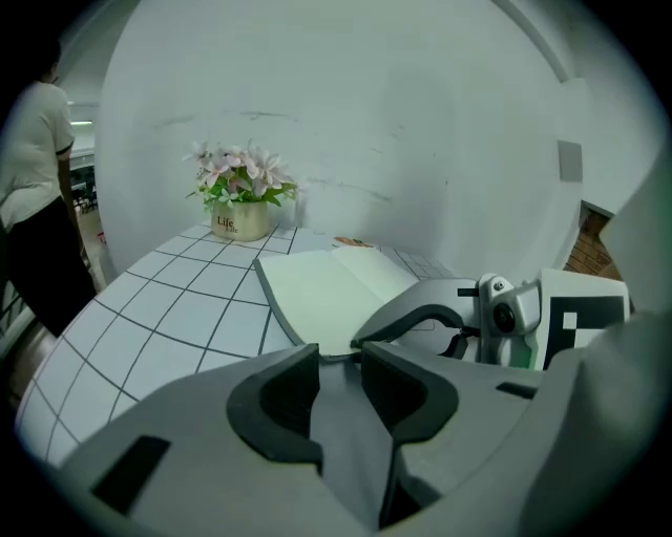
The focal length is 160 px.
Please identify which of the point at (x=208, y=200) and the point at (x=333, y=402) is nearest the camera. point at (x=333, y=402)
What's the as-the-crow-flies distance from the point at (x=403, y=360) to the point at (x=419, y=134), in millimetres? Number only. 543
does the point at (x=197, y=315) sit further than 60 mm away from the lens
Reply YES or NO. YES
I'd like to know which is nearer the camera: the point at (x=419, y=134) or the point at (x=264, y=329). point at (x=264, y=329)
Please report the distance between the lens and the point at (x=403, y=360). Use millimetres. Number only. 74
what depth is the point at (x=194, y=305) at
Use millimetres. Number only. 146
